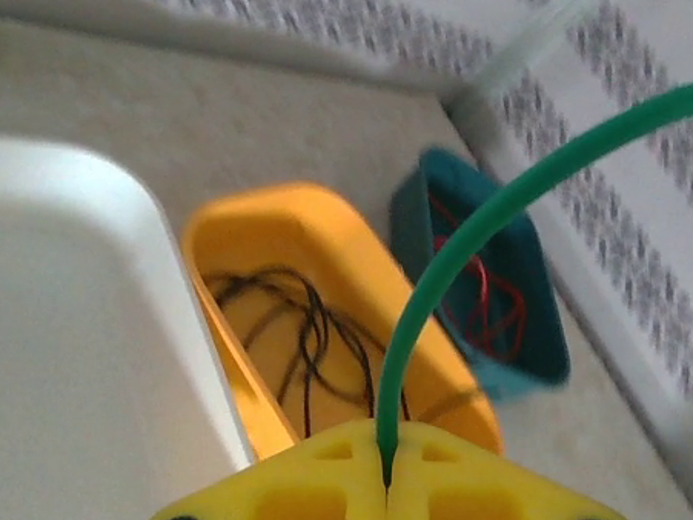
Query: From where this photo was taken, how far away is the spot at pixel (417, 90)?
a. 184.7 centimetres
b. 121.7 centimetres
c. 80.2 centimetres
Result: c
Query: Estimate the camera's range to the white tray at (23, 322).
a. 32.8 centimetres
b. 71.7 centimetres
Result: a
Query: Of the spot at pixel (154, 33) and the spot at pixel (257, 306), which lies nearer to the camera?
a. the spot at pixel (257, 306)
b. the spot at pixel (154, 33)
Result: a
Query: The spot at pixel (335, 508) closer than the spot at pixel (415, 411)?
a. Yes
b. No
Result: a
Query: What's the camera's distance to the spot at pixel (626, 265)?
a. 112.1 centimetres
b. 73.9 centimetres
Result: b
